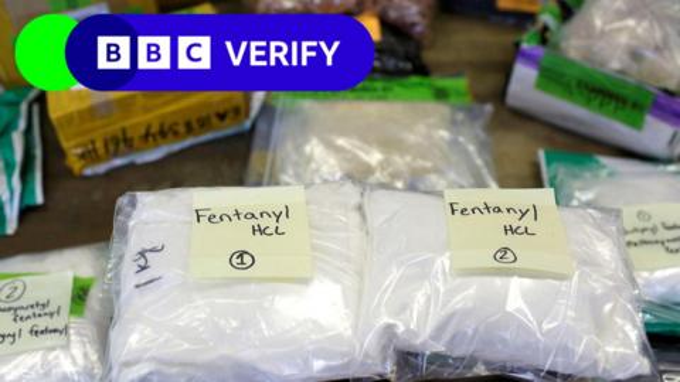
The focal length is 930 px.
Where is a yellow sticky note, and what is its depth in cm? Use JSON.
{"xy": [507, 232], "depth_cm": 58.2}
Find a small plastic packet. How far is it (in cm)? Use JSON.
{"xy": [373, 145], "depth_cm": 79.0}
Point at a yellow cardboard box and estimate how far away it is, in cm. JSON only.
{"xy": [136, 120], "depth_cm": 75.5}
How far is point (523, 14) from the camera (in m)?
0.917
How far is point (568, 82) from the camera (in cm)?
78.0
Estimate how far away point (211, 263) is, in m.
0.564
